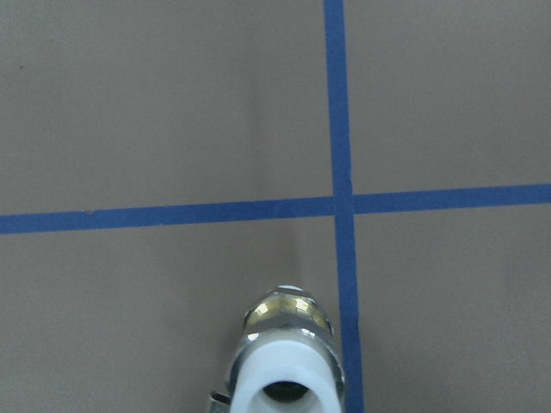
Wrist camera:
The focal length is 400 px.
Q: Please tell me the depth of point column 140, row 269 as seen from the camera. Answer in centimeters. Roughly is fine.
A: 21 cm
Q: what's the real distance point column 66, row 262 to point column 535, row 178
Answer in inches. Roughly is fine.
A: 10 in
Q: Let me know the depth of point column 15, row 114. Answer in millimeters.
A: 210 mm
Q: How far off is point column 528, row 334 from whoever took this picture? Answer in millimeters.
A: 210 mm
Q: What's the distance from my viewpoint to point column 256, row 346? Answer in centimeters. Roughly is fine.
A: 14 cm
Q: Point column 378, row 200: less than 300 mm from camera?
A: yep
